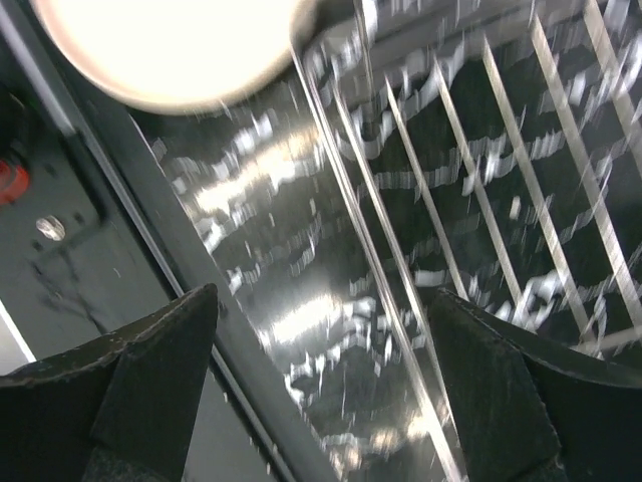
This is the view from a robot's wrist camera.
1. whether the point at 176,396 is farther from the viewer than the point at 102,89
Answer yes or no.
no
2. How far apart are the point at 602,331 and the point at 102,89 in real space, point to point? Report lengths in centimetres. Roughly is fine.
38
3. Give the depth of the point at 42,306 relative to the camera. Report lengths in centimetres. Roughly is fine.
29
